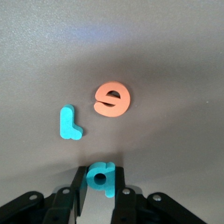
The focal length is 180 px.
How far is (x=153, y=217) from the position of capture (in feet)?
0.339

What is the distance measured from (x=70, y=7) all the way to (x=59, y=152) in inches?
4.29

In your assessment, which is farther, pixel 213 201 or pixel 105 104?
pixel 213 201

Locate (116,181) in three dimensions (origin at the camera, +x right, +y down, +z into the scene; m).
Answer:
(0.004, 0.051, 0.133)

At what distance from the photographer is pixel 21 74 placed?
0.427ft

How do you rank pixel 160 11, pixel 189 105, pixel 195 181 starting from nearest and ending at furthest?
pixel 160 11 < pixel 189 105 < pixel 195 181

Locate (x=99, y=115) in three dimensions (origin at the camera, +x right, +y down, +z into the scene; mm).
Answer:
(-10, 2, 141)

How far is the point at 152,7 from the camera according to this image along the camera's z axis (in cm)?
11.8

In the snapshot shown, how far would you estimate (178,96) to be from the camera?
0.137m

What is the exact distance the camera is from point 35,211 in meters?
0.104

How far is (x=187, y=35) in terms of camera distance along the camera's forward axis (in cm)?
12.3

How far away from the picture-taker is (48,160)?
153 mm

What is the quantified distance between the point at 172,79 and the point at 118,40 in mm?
49

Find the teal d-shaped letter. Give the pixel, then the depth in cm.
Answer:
[102,177], 15.9 cm

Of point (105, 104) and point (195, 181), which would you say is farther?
point (195, 181)

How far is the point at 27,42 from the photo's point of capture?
0.124 m

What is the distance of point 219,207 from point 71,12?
212 mm

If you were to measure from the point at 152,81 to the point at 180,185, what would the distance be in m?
0.099
